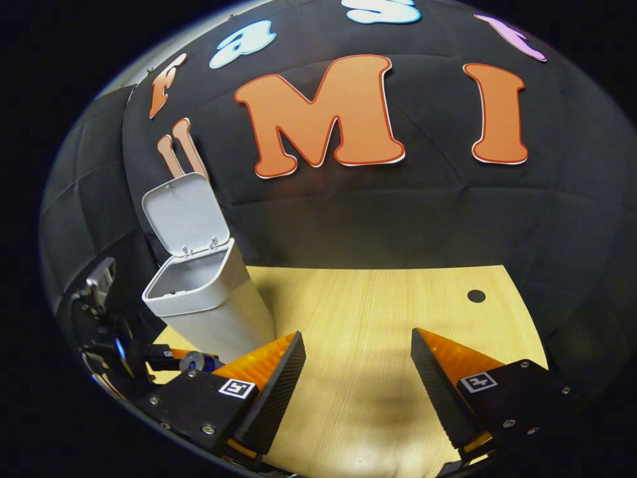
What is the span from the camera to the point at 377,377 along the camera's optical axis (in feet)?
1.215

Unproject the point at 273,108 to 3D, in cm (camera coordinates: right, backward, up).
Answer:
(-12.5, -43.5, 36.7)

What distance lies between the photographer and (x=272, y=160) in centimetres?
53.2

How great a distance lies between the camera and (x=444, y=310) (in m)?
0.495

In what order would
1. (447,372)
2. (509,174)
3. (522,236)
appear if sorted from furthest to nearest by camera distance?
(522,236)
(509,174)
(447,372)

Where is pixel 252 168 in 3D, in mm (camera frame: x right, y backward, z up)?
(-192, -561, 225)

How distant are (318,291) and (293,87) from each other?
0.696 m

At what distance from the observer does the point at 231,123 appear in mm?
480

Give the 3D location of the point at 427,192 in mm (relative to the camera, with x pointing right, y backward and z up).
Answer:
(277, -492, 139)

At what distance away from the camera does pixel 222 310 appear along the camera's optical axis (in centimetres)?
37.7

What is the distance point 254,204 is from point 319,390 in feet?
2.002

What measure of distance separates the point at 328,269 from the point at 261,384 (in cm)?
73.4

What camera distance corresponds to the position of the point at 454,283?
1.889ft

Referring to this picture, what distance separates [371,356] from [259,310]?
0.315m

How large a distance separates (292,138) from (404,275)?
59.3 cm

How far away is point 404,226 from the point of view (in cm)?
57.9

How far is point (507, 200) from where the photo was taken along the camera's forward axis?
0.420 metres

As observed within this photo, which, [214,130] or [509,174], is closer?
[509,174]

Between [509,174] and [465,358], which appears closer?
[465,358]

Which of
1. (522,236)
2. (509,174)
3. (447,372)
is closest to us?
(447,372)

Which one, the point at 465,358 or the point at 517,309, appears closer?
the point at 465,358

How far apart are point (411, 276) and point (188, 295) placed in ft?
2.133

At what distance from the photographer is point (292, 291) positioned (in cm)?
73.7
